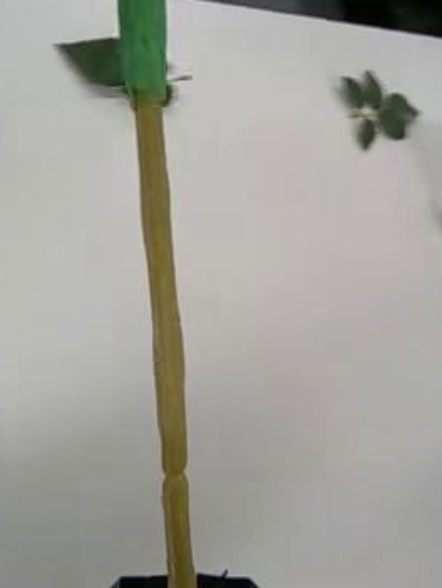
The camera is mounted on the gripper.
Input: If I'm looking through this camera, how far away is the surface at (41, 453) (mm)?
Output: 428
Input: Farther one, the surface at (255, 275) or the surface at (109, 580)?
Output: surface at (255, 275)
Input: Where along the depth axis is the surface at (7, 575), counting from the camera (mm)?
Output: 396
Input: Need depth of the surface at (79, 285) from the camera. (in mm)
Output: 479
Input: At what distance from the camera does the surface at (74, 161) appear (mm)?
Output: 506
Input: Straight-line distance, the surface at (109, 580) to the surface at (74, 161) (mm)?
Output: 304
Input: How far does the surface at (308, 185) lie from the point of view of this shot (mm)?
Output: 677
